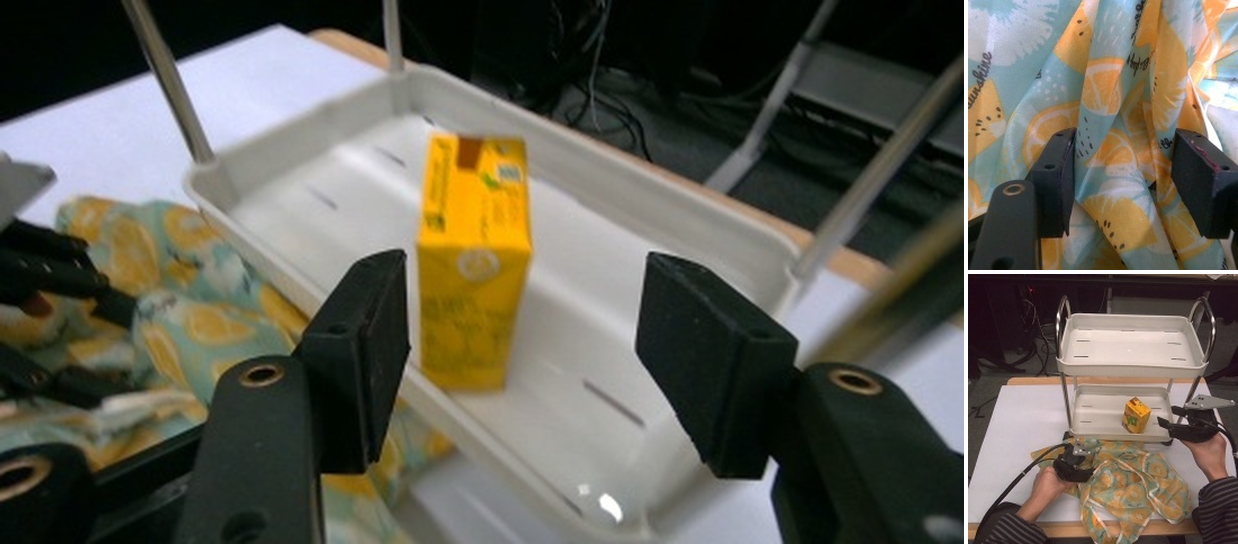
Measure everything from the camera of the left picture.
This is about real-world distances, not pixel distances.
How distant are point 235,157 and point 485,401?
22.3 cm

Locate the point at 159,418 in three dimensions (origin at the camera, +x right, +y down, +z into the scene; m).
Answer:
(-0.158, 0.073, 0.242)

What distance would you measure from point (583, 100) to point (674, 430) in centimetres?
173.1

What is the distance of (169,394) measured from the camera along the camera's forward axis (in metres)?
0.244

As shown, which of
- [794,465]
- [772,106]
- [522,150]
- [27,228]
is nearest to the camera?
[794,465]

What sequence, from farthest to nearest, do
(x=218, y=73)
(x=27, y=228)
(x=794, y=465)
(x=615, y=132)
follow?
(x=615, y=132) → (x=218, y=73) → (x=27, y=228) → (x=794, y=465)

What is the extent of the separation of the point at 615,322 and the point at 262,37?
21.14 inches

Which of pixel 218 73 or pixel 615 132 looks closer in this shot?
pixel 218 73

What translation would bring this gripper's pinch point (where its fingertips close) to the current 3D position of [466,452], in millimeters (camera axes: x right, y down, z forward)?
(-15, 74, 107)

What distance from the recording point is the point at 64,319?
11.40 inches

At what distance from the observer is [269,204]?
1.086ft

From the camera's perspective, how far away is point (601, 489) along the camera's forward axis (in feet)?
0.716

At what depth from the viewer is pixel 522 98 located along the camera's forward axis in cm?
175.9

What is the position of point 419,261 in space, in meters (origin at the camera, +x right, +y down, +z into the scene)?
(-0.022, -0.003, 0.174)

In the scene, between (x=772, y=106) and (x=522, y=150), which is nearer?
(x=522, y=150)

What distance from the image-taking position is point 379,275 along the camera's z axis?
3.57 inches

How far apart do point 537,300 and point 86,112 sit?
46.8 cm

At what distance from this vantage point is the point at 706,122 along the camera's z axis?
174.1 centimetres

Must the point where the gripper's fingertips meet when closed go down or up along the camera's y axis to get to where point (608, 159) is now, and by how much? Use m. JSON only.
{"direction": "up", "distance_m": 0.080}

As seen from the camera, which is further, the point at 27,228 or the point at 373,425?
the point at 27,228

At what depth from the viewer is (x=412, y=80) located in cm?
39.2

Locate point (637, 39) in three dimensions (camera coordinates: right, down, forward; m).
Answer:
(0.554, -0.825, 1.743)

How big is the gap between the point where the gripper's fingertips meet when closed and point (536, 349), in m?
0.158

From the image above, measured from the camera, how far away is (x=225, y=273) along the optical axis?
279mm

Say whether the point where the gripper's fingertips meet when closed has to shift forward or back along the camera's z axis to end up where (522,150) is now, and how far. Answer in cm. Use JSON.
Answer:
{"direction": "forward", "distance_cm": 9.2}

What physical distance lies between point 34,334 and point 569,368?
0.301 metres

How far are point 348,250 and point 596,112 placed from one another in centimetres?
162.8
